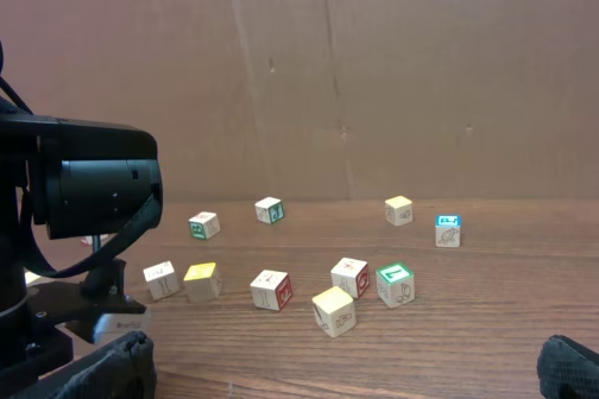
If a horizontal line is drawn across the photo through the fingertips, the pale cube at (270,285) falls above it.
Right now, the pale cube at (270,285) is 32.0 centimetres from the gripper tips.
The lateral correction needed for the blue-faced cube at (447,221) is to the right.
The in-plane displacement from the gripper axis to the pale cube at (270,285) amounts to 9.0 centimetres left and 16.4 centimetres down.
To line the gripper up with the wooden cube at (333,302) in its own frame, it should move 2.2 centimetres left and 15.7 centimetres down.
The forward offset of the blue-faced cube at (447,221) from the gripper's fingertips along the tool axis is 36.1 centimetres.
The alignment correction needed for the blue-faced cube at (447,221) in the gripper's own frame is 11.2 centimetres right and 13.8 centimetres down.
